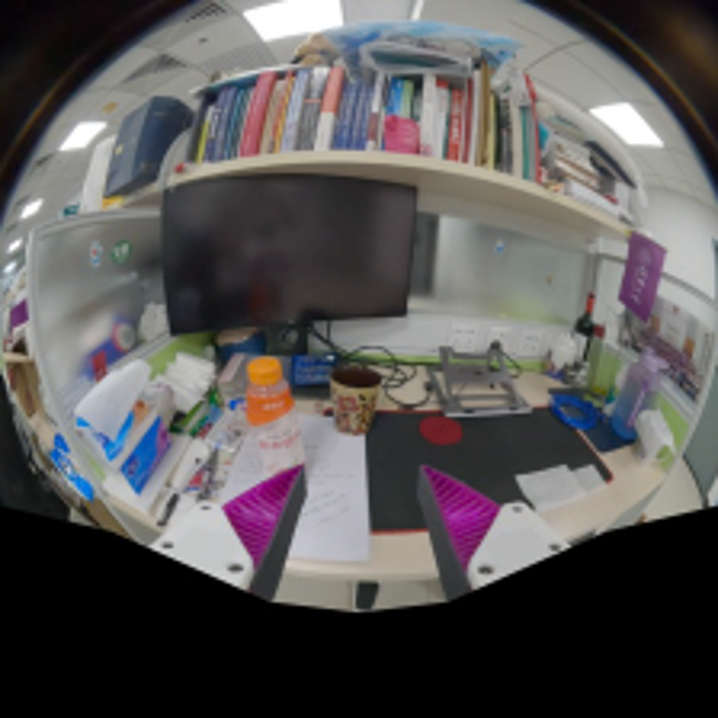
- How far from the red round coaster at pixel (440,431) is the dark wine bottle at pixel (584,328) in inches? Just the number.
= 23.8
